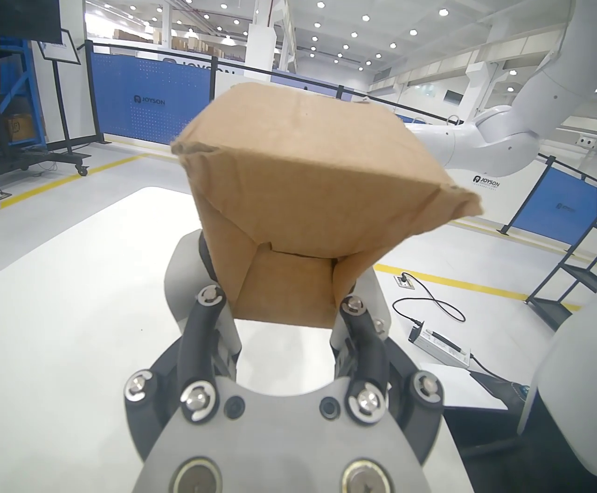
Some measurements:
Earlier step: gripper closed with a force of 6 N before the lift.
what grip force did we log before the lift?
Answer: The logged grip force was 6 N.
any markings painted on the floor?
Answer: Yes, there are yellow lines on the light grey floor.
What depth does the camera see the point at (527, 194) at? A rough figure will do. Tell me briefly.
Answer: Somewhere near 2.8 m.
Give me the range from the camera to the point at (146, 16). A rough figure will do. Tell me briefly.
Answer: It's about 3.6 m away.
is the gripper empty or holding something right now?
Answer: It's holding something, a brown cardboard-looking item pinched between its fingers.
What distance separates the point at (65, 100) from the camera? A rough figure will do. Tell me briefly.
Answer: It's roughly 2.2 m from the lens.
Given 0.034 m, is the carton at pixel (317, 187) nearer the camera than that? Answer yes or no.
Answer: no
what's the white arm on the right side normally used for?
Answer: It's a robot arm, normally used for moving and handling objects automatically.
